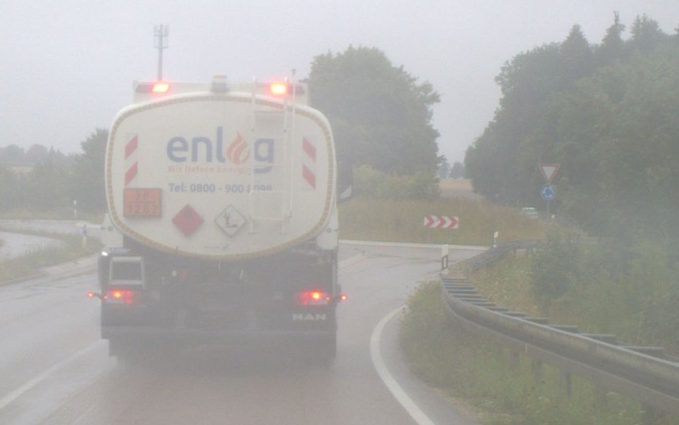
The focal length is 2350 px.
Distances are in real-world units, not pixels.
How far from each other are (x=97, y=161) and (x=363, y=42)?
295 centimetres

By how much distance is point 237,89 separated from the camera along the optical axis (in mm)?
23966

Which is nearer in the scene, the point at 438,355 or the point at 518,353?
the point at 518,353

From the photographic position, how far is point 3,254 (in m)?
23.9

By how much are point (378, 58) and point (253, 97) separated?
133cm

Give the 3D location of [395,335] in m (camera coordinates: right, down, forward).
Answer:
(0.57, 1.25, 23.96)

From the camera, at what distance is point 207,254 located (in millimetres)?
24016

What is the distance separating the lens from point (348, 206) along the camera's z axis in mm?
24144

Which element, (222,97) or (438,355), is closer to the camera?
(222,97)

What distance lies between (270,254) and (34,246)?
2400 millimetres

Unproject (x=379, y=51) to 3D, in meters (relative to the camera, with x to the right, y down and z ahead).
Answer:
(0.41, -1.62, 23.91)

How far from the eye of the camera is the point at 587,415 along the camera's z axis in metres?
17.6

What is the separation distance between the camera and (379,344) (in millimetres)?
23989

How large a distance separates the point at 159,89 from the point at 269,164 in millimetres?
1369

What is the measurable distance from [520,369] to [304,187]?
2.89 m

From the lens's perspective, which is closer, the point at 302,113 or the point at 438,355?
the point at 302,113

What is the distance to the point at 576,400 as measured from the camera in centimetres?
1943

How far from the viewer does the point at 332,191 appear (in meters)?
24.0

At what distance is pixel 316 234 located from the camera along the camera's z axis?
78.6 feet

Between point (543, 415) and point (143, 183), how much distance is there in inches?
233

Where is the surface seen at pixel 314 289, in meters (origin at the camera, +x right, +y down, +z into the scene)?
(-0.25, 0.77, 23.90)
